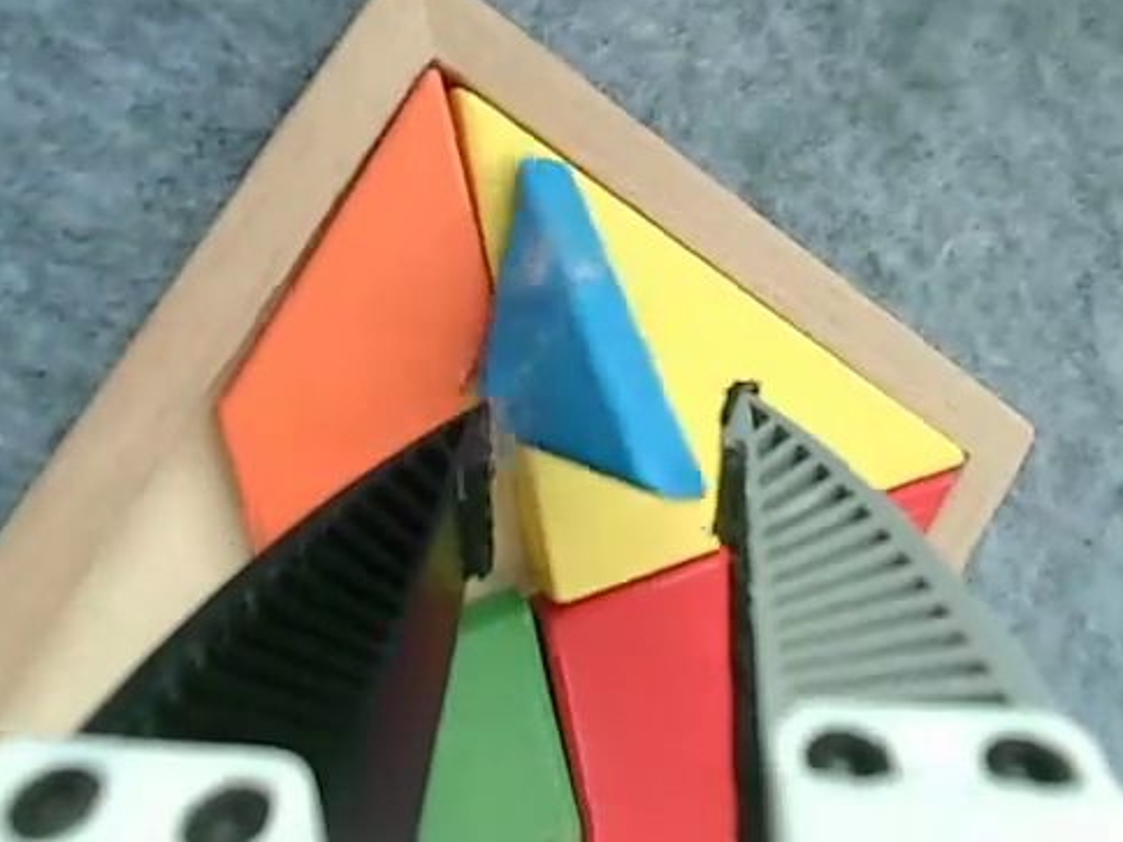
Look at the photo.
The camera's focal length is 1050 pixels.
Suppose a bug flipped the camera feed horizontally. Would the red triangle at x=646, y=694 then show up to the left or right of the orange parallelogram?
Left.
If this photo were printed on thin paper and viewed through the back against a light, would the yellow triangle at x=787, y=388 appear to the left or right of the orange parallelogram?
Left.
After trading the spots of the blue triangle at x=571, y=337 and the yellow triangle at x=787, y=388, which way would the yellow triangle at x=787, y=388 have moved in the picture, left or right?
Left.
